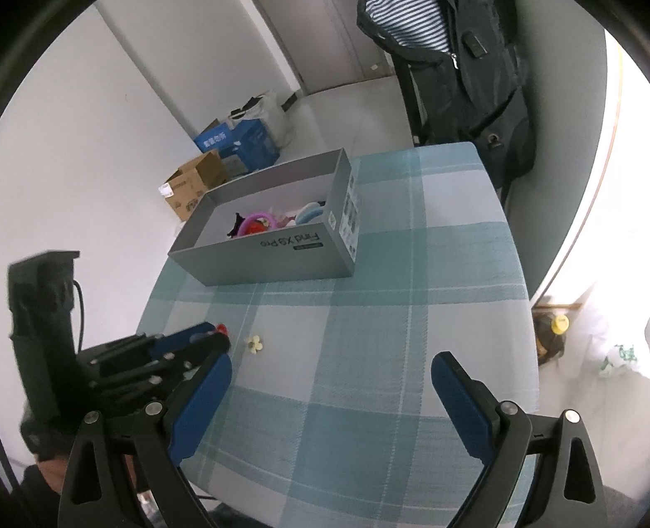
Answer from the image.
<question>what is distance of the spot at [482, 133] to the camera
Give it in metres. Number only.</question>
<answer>0.258</answer>
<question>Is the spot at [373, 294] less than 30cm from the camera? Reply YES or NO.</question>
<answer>YES</answer>
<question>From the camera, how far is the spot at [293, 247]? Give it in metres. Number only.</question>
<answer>0.185</answer>
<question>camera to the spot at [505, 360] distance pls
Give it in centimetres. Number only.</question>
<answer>12.0</answer>
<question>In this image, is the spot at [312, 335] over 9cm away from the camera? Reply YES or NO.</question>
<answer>YES</answer>
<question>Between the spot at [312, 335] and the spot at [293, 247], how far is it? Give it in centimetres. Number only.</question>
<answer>6.8</answer>
